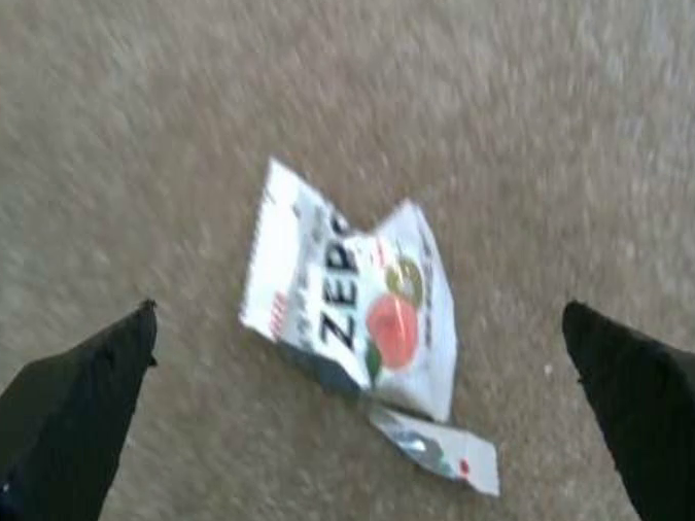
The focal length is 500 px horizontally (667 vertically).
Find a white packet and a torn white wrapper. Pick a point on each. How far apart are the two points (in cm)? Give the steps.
White packet: at (359, 305), depth ≈ 19.0 cm
Torn white wrapper: at (455, 454), depth ≈ 18.4 cm
Offset in the image plane ≈ 5.5 cm
Depth offset = 19.0 - 18.4 = 0.6 cm
Straight-line distance = sqrt(offset in the image plane^2 + depth offset^2) = sqrt(5.5^2 + 0.6^2) = 5.5 cm
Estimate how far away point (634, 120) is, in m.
0.21
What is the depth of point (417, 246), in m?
0.19
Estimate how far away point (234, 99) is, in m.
0.23
